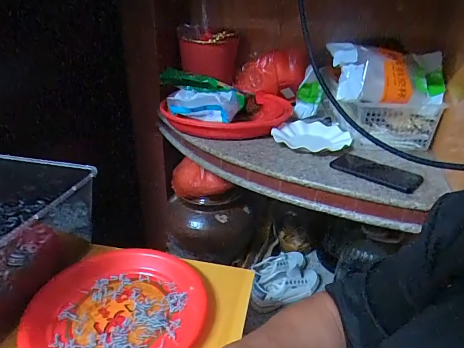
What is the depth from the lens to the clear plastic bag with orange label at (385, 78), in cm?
79.3
